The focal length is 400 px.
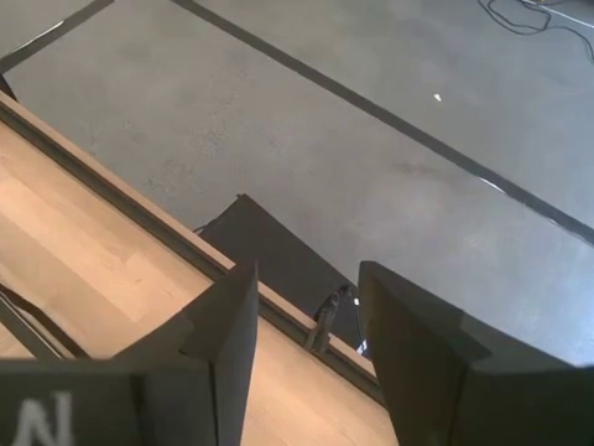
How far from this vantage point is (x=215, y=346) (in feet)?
0.203

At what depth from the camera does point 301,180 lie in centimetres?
158.9

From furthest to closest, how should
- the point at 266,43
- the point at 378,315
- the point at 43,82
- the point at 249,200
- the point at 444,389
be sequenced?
1. the point at 266,43
2. the point at 43,82
3. the point at 249,200
4. the point at 378,315
5. the point at 444,389

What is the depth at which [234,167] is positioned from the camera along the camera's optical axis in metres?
1.563

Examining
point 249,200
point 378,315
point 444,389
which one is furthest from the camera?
point 249,200

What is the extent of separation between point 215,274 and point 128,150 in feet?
3.976

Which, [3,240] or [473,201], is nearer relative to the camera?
[3,240]

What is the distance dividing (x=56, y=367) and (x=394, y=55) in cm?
220.7

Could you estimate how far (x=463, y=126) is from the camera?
1.867 m

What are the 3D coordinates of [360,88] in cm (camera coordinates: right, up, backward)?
(29.0, 61.8, -187.1)

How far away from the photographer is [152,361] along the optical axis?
0.056m

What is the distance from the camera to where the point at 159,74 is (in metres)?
1.723

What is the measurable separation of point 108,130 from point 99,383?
1.730 m

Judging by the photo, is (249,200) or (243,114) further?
(243,114)

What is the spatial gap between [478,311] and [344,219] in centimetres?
56.3

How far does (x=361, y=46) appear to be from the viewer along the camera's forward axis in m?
2.007

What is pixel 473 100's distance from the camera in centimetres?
195.4

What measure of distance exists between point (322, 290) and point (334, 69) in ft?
4.389

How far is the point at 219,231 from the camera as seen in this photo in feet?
2.988

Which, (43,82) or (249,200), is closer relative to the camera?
(249,200)

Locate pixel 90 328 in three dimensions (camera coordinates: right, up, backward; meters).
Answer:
(-0.244, -0.125, -0.457)

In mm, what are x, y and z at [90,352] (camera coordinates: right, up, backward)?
(-237, -149, -445)

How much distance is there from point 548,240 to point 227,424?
187.0 centimetres
